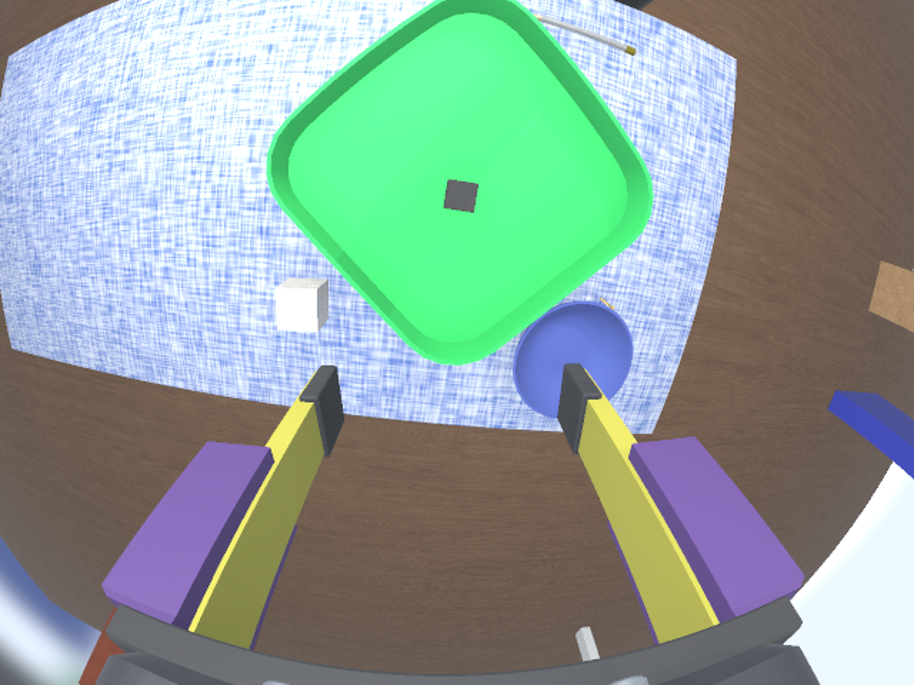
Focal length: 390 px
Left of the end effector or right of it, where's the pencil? right
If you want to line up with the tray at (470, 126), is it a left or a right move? right
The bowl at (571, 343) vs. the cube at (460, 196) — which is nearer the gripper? cube
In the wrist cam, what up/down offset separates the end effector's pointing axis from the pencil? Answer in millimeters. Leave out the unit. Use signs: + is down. -244
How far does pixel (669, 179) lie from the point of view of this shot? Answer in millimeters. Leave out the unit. 364
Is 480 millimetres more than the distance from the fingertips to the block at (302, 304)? yes
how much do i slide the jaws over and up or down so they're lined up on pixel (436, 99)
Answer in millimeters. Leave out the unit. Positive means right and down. [-13, -156]
